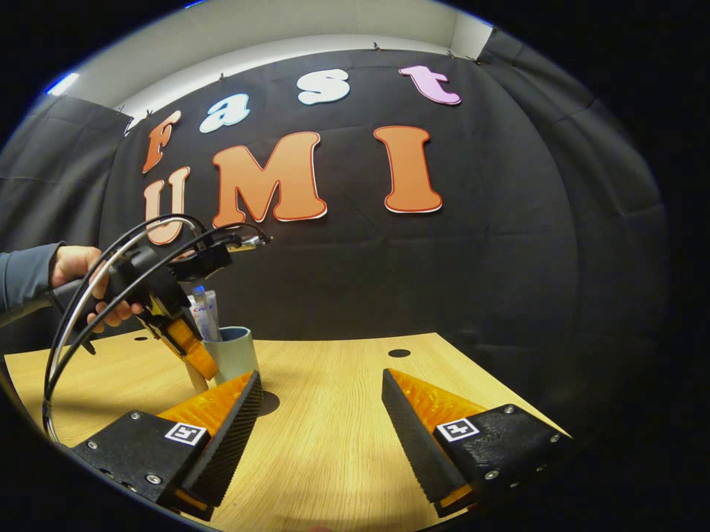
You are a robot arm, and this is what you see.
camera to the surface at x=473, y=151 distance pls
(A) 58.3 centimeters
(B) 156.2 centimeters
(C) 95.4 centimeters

(A)

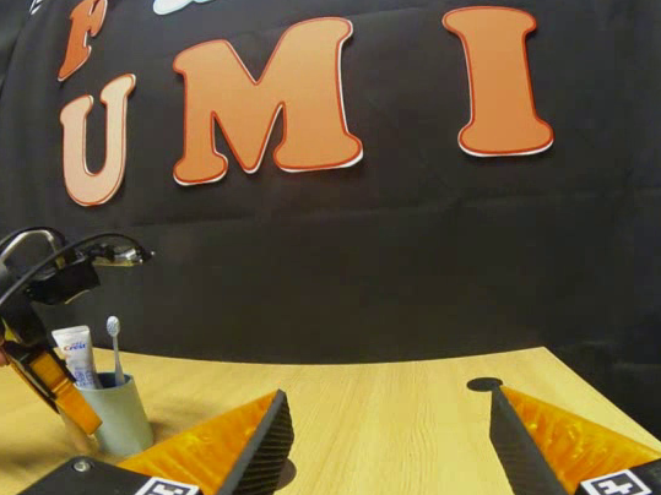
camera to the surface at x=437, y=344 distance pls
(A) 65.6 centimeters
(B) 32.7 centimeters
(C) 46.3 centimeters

(A)

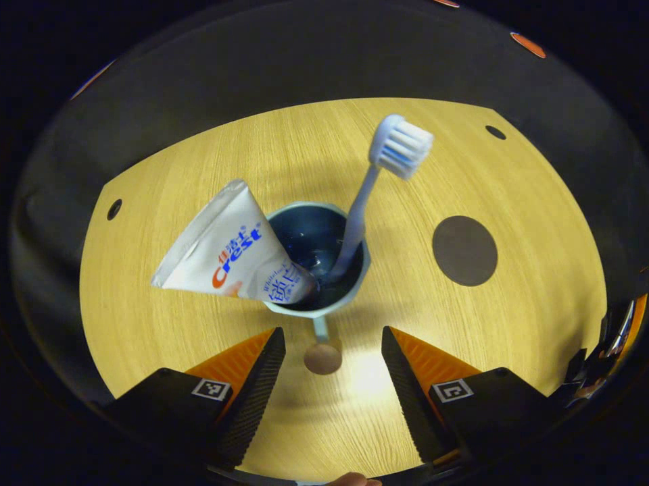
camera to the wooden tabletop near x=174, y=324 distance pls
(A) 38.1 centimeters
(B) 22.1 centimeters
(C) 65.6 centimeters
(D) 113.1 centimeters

(B)

